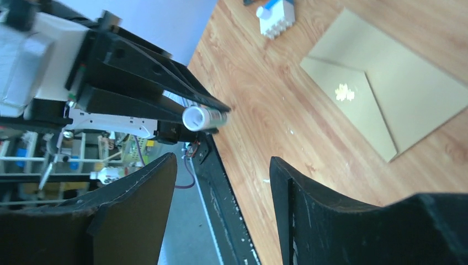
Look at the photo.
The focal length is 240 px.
Q: how far are the fingertips from the glue stick at x=202, y=118? No need to be exact. Answer: 5 centimetres
How far left/right must the TCP travel to sit in line with the tan envelope at x=395, y=95? No need to be exact. Answer: right: 21 centimetres
